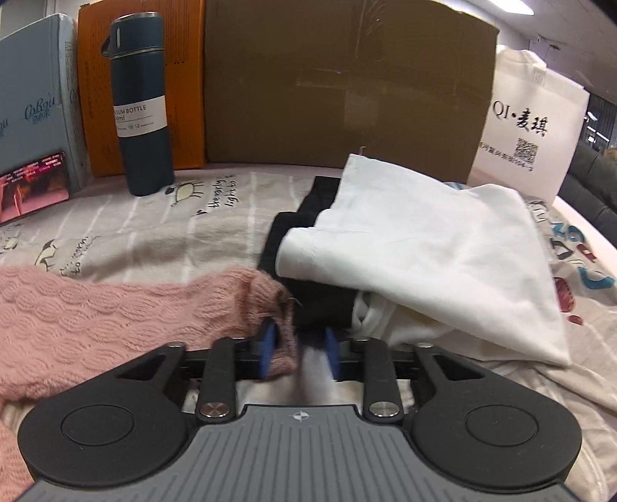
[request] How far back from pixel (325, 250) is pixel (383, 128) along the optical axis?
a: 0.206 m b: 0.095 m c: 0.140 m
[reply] a
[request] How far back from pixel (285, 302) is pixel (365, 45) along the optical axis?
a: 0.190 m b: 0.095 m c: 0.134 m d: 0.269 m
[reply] c
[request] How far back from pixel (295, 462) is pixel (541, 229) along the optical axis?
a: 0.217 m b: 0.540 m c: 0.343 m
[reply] a
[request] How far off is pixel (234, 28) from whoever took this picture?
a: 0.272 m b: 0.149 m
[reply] a
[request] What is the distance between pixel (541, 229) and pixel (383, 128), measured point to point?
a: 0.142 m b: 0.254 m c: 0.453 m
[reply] b
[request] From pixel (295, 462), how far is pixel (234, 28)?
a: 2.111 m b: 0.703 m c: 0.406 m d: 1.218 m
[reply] c
